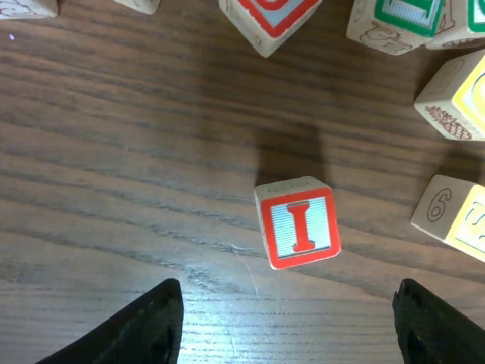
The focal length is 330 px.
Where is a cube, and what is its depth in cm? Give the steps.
Position in the image: (463, 213)
Endpoints: (450, 244), (482, 186)
Size in the image = √((482 − 450)² + (244 − 186)²) = 66 px
Physical size ≈ 2.9 cm
Depth = focal length × physical size ÷ size in the image = 330 × 2.9 ÷ 66 = 14.5 cm
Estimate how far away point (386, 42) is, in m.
0.145
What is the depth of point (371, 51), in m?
0.155
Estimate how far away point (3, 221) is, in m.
0.140
